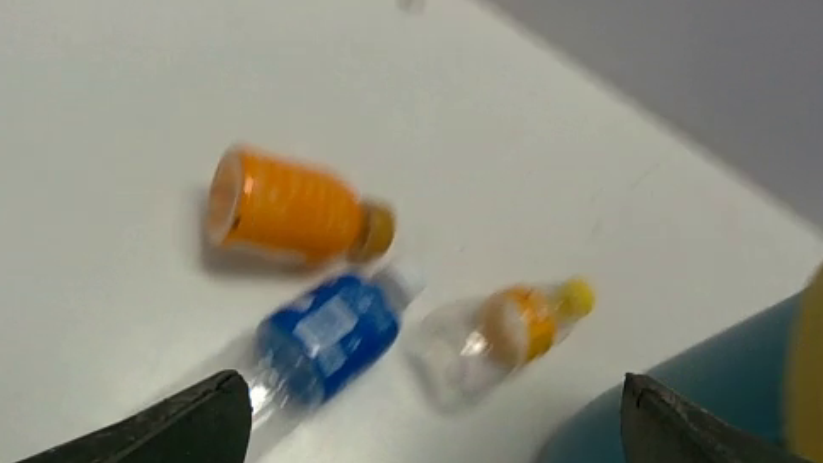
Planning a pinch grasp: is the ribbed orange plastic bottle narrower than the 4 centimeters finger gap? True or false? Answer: False
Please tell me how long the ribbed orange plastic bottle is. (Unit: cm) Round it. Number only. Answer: 12
